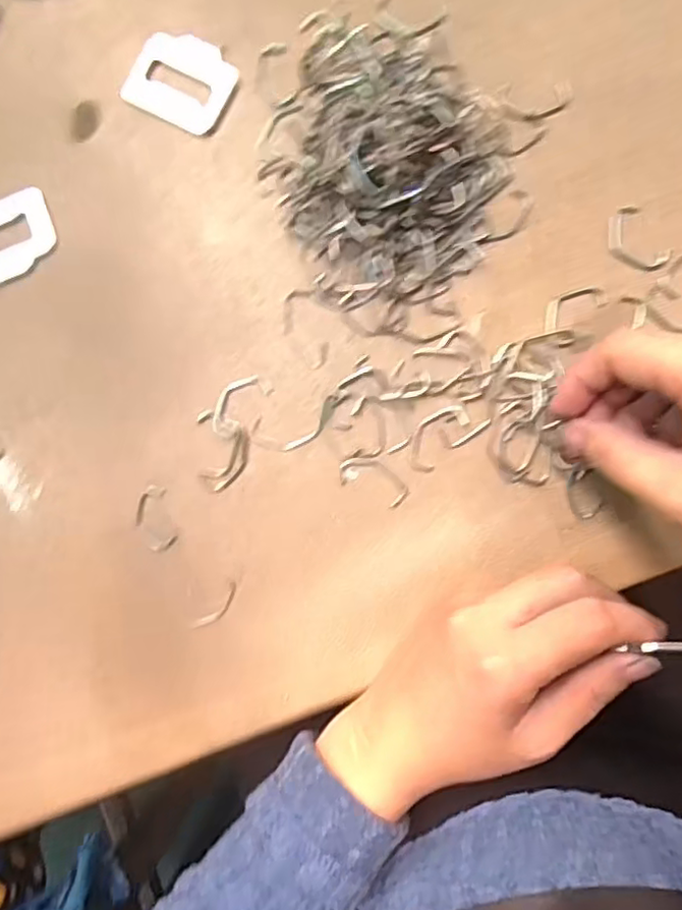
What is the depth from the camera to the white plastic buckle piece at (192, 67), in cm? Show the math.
Edge pixels: (137, 57), (229, 102)
True size across the line of sight ≈ 5.2 cm
Size in the image = √((229 − 137)² + (102 − 57)²) = 102 px
Focal length ≈ 640 px
Depth = focal length × true size ÷ size in the image = 640 × 5.2 ÷ 102 = 32.6 cm
